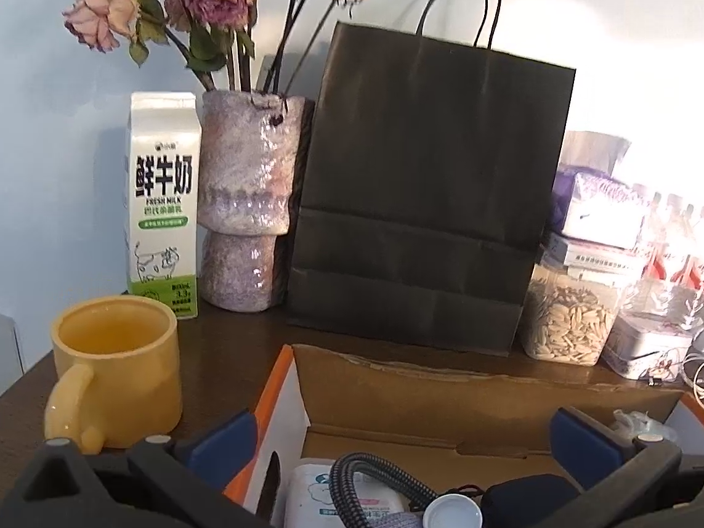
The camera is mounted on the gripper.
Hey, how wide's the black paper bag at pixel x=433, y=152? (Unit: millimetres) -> 252 millimetres
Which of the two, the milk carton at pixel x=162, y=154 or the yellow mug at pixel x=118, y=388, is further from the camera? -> the milk carton
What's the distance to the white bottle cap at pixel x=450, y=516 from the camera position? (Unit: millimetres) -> 214 millimetres
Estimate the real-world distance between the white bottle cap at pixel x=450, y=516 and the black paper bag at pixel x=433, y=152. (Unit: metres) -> 0.346 metres
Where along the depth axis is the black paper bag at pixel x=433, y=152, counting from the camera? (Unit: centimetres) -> 44.6 centimetres
